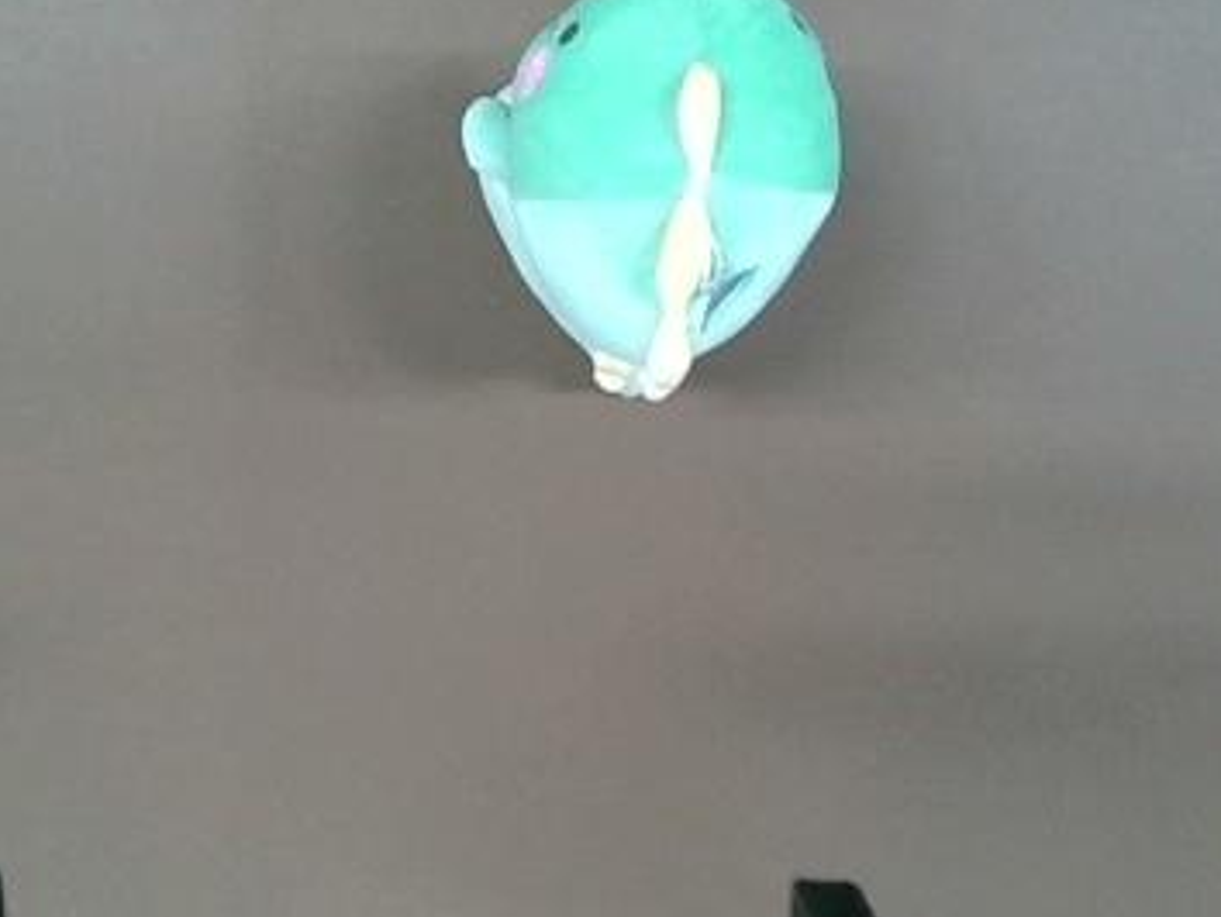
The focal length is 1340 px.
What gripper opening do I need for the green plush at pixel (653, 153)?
4.5 inches

